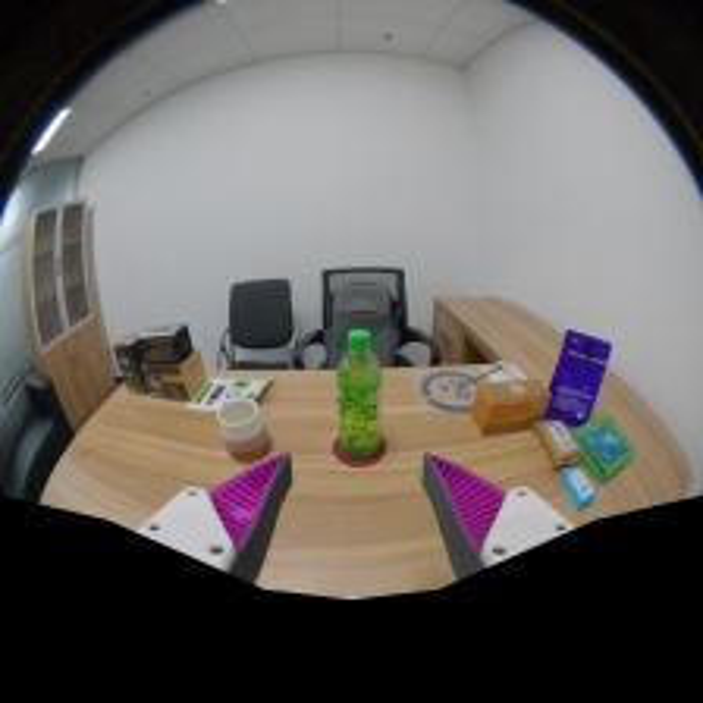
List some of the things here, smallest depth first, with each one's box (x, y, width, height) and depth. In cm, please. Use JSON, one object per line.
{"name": "brown snack packet", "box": [534, 421, 50, 50], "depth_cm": 36.8}
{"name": "green plastic bottle", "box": [336, 330, 47, 128], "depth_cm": 36.9}
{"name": "white and pink cup", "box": [217, 399, 56, 62], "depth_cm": 38.0}
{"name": "purple pouch", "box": [543, 330, 69, 97], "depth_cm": 40.1}
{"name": "orange cardboard box", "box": [471, 380, 78, 53], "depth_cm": 41.8}
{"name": "black box", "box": [135, 323, 56, 41], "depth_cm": 50.1}
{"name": "black box", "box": [113, 333, 28, 40], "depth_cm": 51.1}
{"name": "black box", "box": [141, 352, 66, 50], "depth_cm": 53.2}
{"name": "black box", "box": [122, 370, 26, 25], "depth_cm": 54.8}
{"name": "wooden cabinet", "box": [433, 298, 60, 66], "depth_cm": 111.7}
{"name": "black office chair", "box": [292, 267, 151, 100], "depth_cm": 122.2}
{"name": "black office chair", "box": [217, 279, 78, 91], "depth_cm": 146.2}

